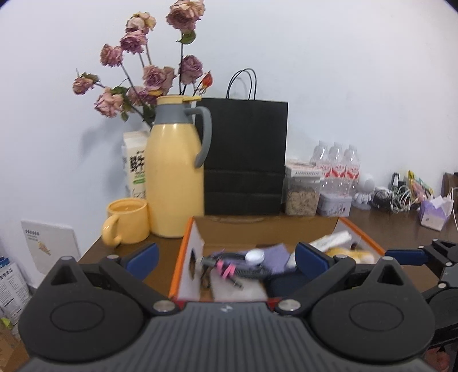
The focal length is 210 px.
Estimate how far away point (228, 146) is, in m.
0.57
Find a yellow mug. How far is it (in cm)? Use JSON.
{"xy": [125, 224], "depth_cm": 41.0}
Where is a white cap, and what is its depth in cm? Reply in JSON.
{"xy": [255, 255], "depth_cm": 32.5}
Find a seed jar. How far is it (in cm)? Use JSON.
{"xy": [301, 190], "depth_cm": 58.9}
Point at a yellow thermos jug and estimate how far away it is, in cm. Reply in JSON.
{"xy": [174, 174], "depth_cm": 43.2}
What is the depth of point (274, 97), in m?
0.63
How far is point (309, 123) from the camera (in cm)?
65.6
